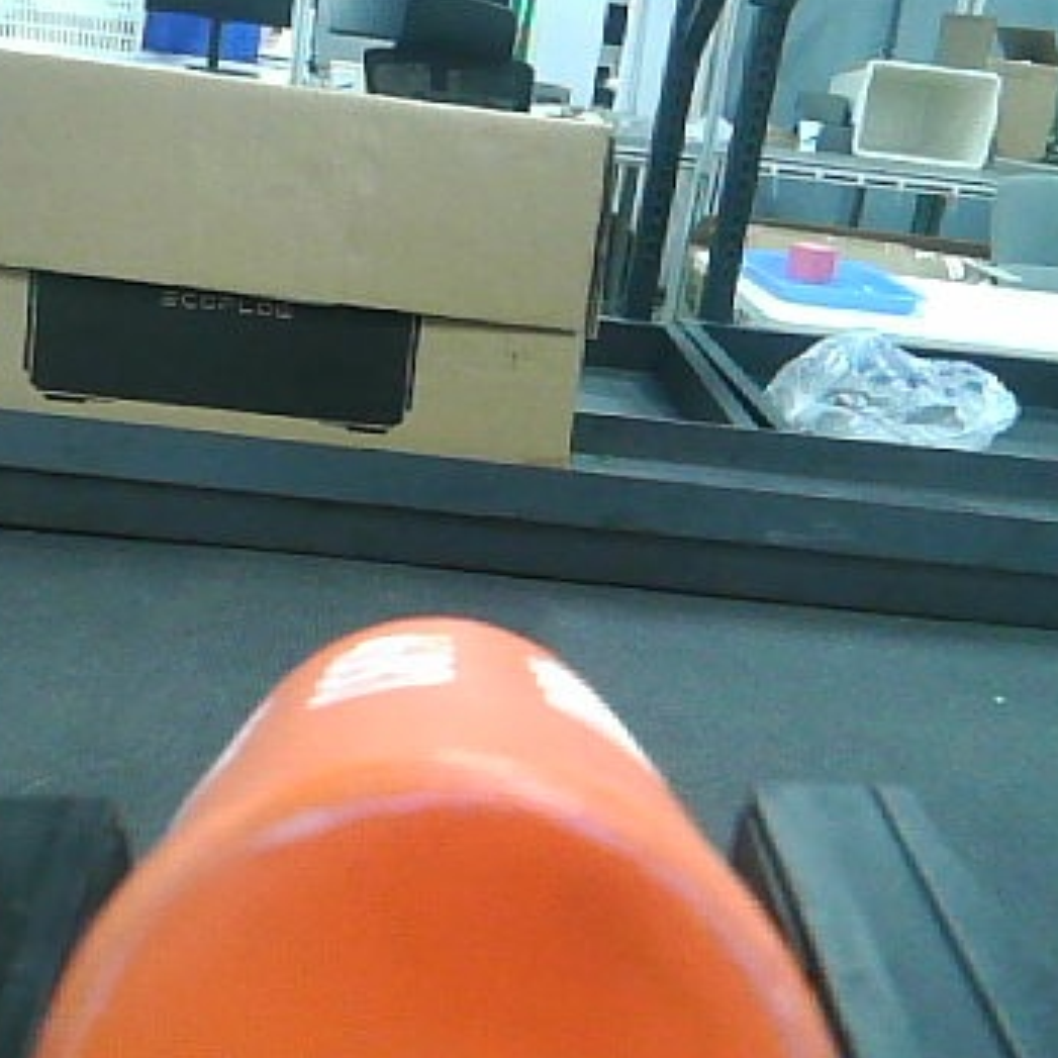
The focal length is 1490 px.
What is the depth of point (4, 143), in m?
0.890
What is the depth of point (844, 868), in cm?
9.7
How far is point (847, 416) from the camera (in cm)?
160.8
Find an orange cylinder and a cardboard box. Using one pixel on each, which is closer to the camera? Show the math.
Orange cylinder: pixel (435, 989), depth: about 8.4 cm
Cardboard box: pixel (125, 241), depth: about 90.7 cm
Compare the depths: 8.4 < 90.7
Closer to the camera: orange cylinder
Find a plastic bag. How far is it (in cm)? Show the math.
Pixel: (859, 389)
Opposite edges: (773, 376), (1014, 400)
Apparent size = sqrt((1014 - 773)^2 + (400 - 376)^2) = 242 px
Actual size: about 25.3 cm
Depth = focal length * actual size / apparent size = 1490 * 25.3 / 242 = 155.8 cm
